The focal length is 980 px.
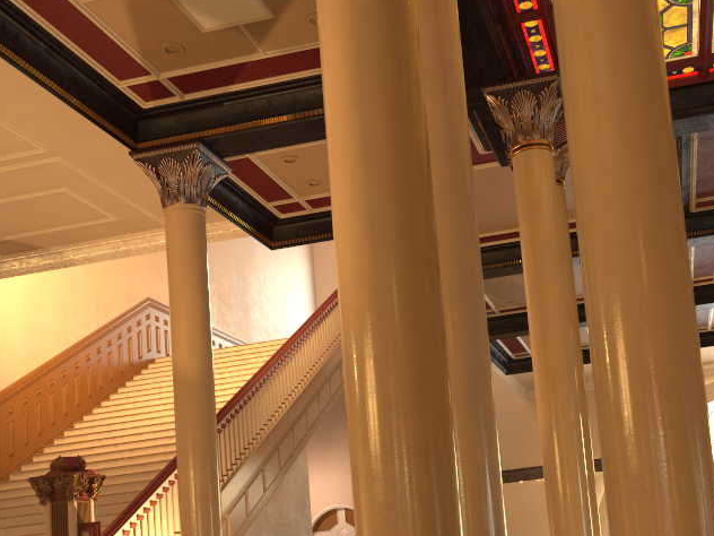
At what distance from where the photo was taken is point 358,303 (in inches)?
128

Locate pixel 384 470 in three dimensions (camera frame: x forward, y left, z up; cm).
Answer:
(306, -9, -63)

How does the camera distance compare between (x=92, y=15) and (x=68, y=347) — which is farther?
(x=68, y=347)

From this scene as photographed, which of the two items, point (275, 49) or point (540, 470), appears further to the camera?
point (540, 470)

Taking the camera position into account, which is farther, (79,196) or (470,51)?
(79,196)

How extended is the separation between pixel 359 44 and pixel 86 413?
45.3 ft

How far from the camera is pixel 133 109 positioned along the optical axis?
30.2ft

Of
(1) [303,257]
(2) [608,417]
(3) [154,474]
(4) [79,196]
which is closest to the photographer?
(2) [608,417]

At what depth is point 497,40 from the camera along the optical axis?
26.0 ft

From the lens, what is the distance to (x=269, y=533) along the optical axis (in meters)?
12.8

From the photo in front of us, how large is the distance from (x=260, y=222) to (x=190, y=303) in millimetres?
2898

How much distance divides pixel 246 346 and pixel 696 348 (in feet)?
51.0

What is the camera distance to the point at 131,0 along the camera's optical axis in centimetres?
777

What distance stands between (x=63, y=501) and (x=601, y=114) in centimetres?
706

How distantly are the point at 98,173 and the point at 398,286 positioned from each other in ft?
26.7

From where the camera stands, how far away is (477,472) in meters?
3.82

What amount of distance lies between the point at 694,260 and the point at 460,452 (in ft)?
38.7

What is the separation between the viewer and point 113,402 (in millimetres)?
16656

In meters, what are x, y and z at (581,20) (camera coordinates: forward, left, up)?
(3.28, -0.72, 0.79)

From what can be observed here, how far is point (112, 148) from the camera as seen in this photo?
10316 mm

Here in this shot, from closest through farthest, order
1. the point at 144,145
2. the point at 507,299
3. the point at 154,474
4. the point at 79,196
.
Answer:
the point at 144,145
the point at 79,196
the point at 154,474
the point at 507,299

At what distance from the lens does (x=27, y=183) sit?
433 inches

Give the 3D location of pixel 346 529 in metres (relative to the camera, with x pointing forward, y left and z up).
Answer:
(19.16, 0.19, -5.14)
